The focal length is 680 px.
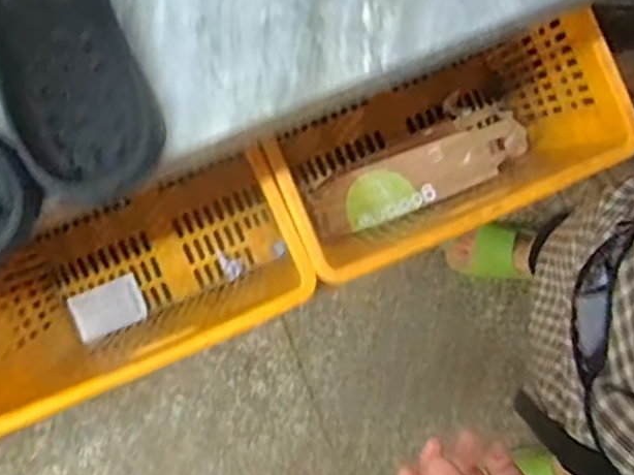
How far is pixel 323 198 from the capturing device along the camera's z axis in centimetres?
120.6

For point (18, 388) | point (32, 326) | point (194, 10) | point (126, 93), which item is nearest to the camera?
point (126, 93)

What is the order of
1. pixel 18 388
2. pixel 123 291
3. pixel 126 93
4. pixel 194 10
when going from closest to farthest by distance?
pixel 126 93 < pixel 194 10 < pixel 18 388 < pixel 123 291

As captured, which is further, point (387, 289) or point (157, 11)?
point (387, 289)

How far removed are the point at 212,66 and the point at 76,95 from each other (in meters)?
0.09

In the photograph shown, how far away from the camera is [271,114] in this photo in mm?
451

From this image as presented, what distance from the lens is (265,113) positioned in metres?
0.45

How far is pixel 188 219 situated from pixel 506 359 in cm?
67.3

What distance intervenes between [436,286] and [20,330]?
0.76 meters

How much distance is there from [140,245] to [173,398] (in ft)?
1.03

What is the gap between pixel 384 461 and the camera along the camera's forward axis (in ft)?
4.34

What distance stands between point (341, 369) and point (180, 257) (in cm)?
38.1

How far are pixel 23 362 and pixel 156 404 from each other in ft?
1.24

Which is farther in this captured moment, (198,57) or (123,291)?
(123,291)

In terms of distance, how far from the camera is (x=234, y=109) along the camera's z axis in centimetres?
45.2

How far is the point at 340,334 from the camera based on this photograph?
4.496 ft

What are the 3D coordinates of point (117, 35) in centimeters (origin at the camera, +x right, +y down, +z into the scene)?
(-12.9, -13.1, 43.1)

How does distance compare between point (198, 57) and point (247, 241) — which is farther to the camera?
point (247, 241)

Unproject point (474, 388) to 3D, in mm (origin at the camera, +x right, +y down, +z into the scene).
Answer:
(303, 288, 1341)

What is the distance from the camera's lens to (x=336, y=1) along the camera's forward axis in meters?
0.46

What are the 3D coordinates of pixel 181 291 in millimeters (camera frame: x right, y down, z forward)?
(-254, 99, 1290)

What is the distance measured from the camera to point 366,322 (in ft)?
4.49

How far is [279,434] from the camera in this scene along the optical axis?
4.419ft
